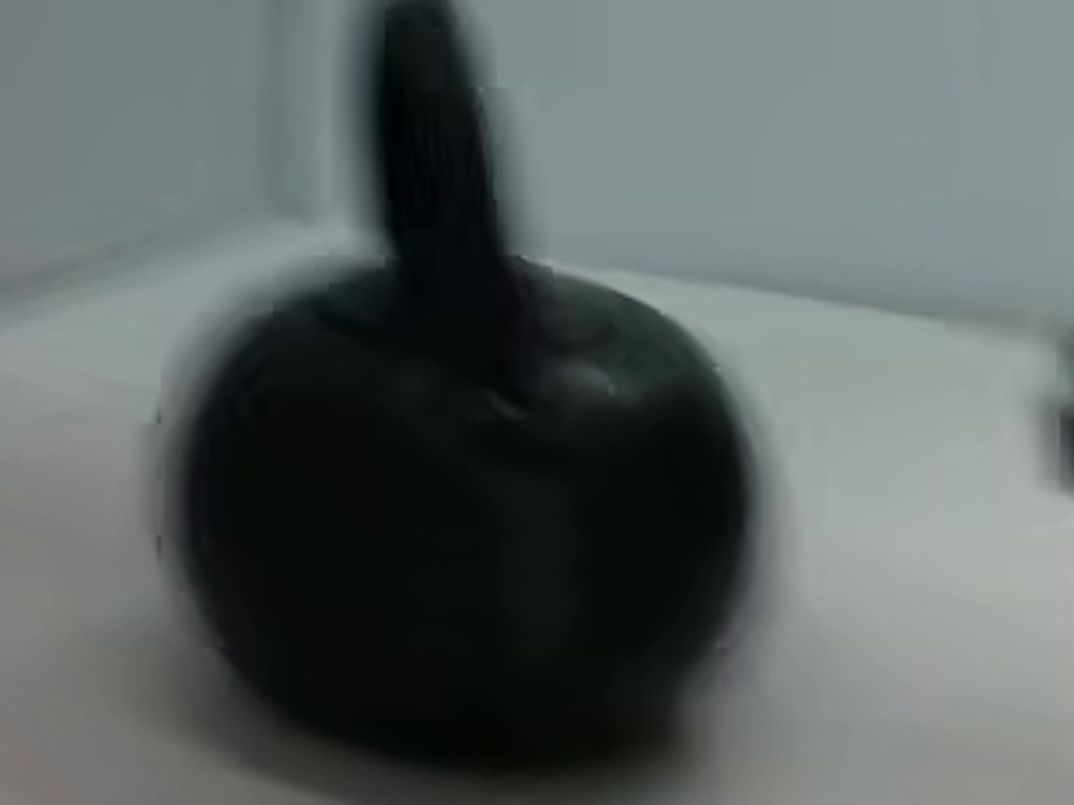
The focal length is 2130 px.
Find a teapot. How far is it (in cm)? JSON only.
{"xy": [463, 512], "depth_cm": 40.7}
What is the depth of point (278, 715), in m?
0.46
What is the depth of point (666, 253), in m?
0.89
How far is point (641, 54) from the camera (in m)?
0.88
